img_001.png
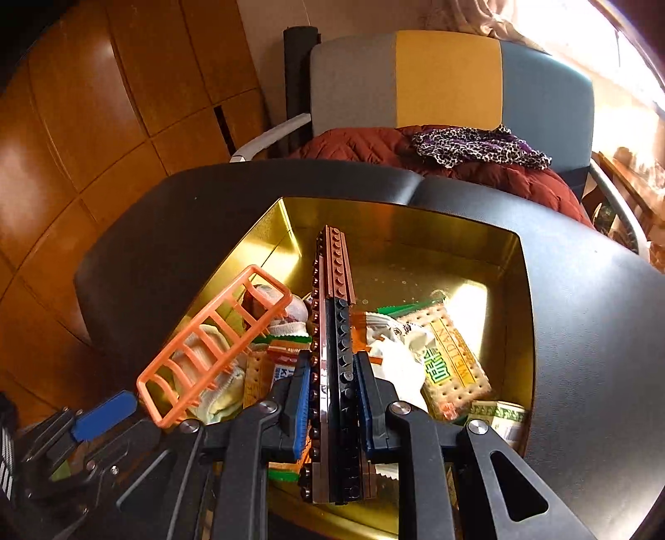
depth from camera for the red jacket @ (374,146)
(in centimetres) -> approx. 69.2 centimetres
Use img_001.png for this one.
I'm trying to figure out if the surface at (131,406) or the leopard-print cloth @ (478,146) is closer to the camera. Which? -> the surface at (131,406)
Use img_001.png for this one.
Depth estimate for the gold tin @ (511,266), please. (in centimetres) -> approx. 21.0 centimetres
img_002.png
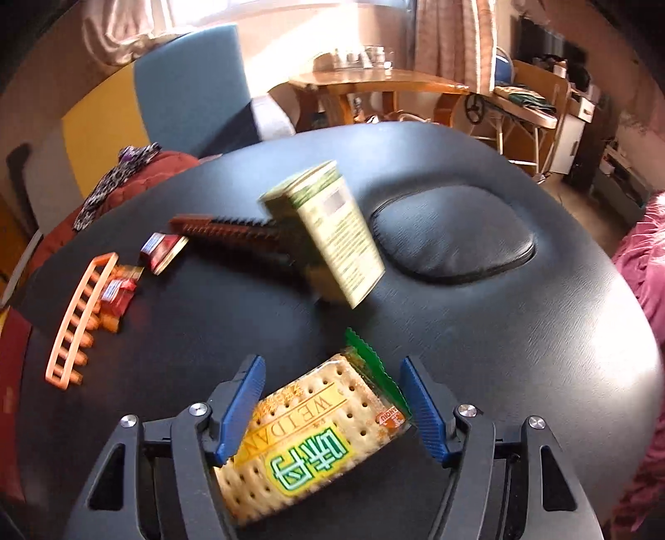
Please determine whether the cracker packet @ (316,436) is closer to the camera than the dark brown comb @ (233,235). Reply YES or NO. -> YES
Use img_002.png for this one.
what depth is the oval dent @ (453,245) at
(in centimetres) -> approx. 18.0 centimetres
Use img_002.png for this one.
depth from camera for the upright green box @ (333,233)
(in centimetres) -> approx. 11.9 centimetres
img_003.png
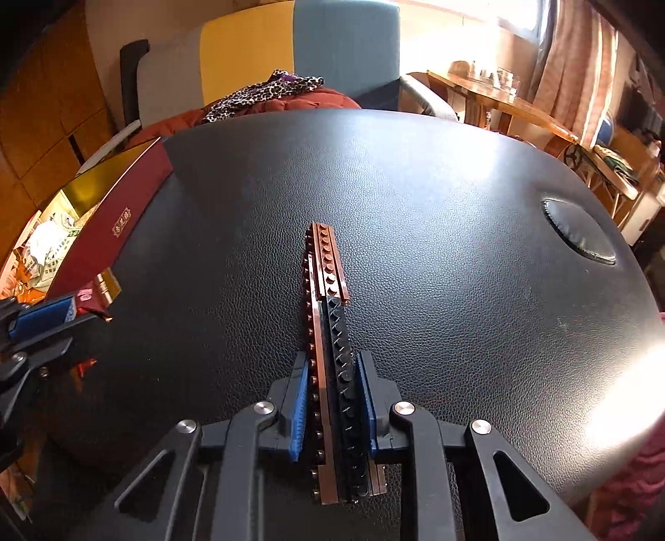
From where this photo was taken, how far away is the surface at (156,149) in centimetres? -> approx. 22.4 centimetres
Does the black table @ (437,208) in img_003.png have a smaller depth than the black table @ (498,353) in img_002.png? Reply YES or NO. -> NO
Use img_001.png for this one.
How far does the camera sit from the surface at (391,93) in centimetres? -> approx. 70.3 centimetres
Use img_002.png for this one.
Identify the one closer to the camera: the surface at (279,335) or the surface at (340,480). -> the surface at (340,480)
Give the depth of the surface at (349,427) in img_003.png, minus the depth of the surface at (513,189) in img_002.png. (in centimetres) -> -14.0 centimetres
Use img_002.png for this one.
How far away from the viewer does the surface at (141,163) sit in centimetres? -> approx. 44.5 centimetres
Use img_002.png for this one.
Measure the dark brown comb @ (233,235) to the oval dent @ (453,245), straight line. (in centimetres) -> approx. 16.6 centimetres
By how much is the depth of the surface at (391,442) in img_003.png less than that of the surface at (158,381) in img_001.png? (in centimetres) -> 9.0 centimetres
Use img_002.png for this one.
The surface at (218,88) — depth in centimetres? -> approx. 57.8 centimetres
